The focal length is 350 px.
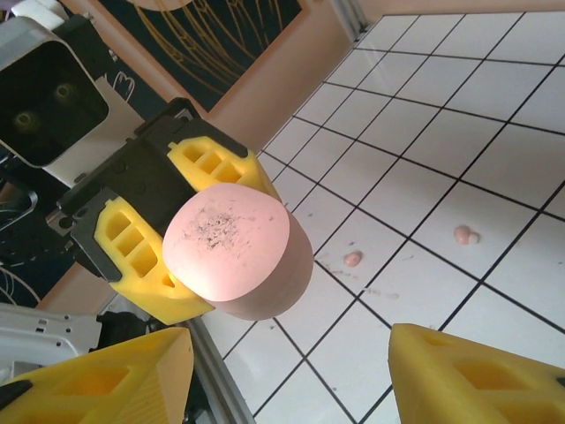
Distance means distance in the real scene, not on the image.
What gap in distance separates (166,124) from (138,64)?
1.834 feet

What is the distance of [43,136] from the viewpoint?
0.14 m

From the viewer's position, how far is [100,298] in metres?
0.78

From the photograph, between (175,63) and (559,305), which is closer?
(559,305)

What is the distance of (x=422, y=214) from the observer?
45.0 cm

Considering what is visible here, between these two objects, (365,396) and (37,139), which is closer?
(37,139)

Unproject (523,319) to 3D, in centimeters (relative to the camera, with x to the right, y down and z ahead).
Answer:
(23.0, 9.9, 32.9)

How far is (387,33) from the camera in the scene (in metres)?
0.72

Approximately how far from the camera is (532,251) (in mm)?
354

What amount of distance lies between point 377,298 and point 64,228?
1.156 ft

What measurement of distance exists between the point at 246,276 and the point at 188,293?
37 mm

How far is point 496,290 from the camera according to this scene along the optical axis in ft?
1.17

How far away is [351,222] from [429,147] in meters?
0.15

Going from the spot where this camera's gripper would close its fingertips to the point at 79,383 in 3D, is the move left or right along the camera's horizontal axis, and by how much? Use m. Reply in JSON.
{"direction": "left", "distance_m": 0.042}

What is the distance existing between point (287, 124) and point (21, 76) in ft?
2.13

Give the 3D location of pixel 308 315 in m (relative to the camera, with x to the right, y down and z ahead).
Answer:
(0.035, 0.134, 0.466)

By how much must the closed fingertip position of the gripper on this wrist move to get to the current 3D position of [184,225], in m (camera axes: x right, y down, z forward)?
(-0.037, -0.031, 0.033)

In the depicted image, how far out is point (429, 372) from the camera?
0.223 feet

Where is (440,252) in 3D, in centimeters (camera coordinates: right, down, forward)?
(18.7, 4.3, 40.9)

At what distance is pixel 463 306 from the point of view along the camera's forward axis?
14.35 inches

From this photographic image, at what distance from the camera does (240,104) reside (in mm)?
766

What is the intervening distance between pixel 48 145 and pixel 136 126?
0.175 ft

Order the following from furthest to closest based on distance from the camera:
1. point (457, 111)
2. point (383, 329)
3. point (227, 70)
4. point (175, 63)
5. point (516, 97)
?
point (227, 70) > point (175, 63) > point (457, 111) > point (516, 97) > point (383, 329)

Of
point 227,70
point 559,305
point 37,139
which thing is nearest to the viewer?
point 37,139

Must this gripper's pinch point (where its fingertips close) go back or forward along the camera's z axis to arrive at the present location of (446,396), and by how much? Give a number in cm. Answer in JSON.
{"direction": "back", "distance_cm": 3.2}

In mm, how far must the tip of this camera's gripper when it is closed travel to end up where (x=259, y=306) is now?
19
